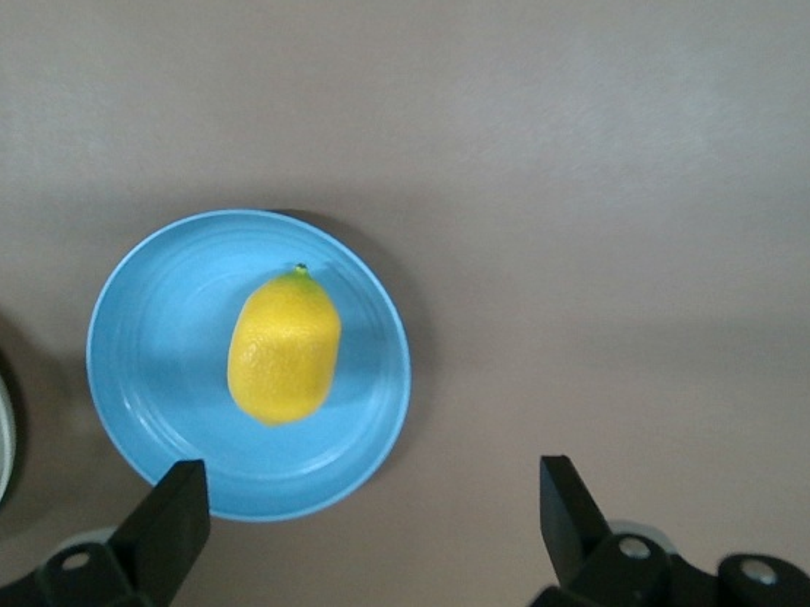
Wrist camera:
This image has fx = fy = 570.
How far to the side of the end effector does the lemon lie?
0.05 meters to the left
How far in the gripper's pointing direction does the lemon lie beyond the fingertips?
0.14 meters
